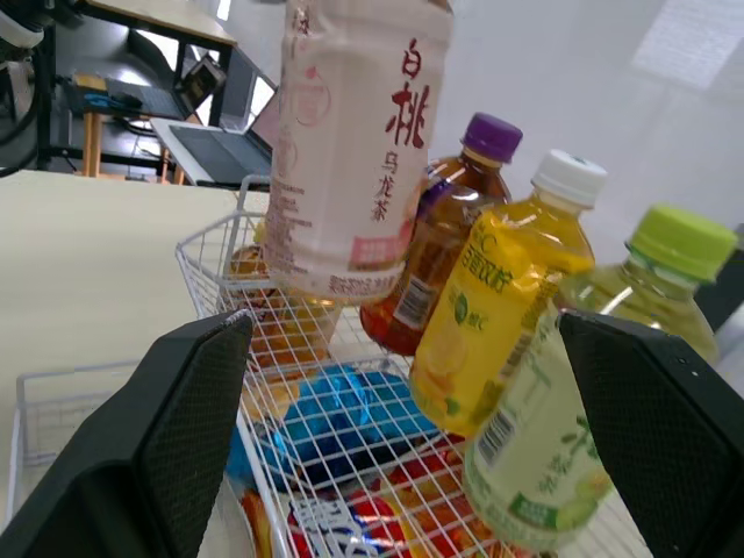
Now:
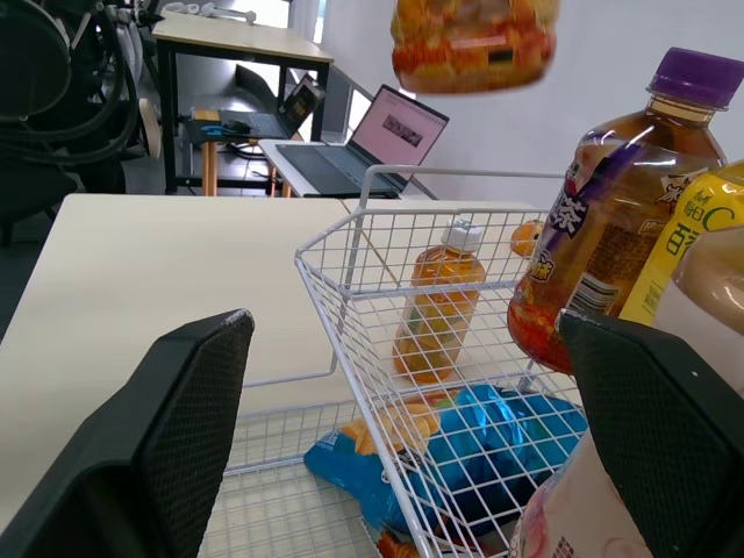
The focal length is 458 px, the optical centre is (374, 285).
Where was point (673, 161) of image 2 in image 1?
[471, 196]
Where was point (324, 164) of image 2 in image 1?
[221, 151]
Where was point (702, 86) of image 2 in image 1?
[492, 146]
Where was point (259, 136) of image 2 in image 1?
[152, 113]
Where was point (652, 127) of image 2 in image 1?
[463, 169]
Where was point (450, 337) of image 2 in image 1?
[321, 326]
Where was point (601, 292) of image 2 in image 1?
[424, 291]
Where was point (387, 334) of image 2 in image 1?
hidden
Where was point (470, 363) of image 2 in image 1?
[340, 349]
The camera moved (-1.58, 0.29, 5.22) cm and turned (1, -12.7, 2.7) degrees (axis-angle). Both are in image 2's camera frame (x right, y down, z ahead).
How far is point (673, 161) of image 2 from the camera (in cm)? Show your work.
Match in image 1: (471, 196)
Lens distortion: small
With the camera's turn undone = (471, 196) rotated by (-1, 12.7, -2.7) degrees = (579, 191)
Disparity in x = 579 − 673 = -94 px
Pixels from centre = 579 − 374 = 205 px
Depth = (focal length × move right − pixels from centre × move ahead) ÷ disparity = (458 × (-1.58) − 205 × 5.22) ÷ (-94) = (-723.64 − 1070.1) ÷ (-94) = -1793.74 ÷ (-94) = 19.1 cm
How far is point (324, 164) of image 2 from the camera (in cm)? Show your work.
Match in image 1: (221, 151)
Lens distortion: small
With the camera's turn undone = (221, 151) rotated by (-1, 12.7, -2.7) degrees = (323, 170)
Disparity in y = 170 − 164 = 6 px, too small to triangulate
Depth by eye ≈ 124.1 cm
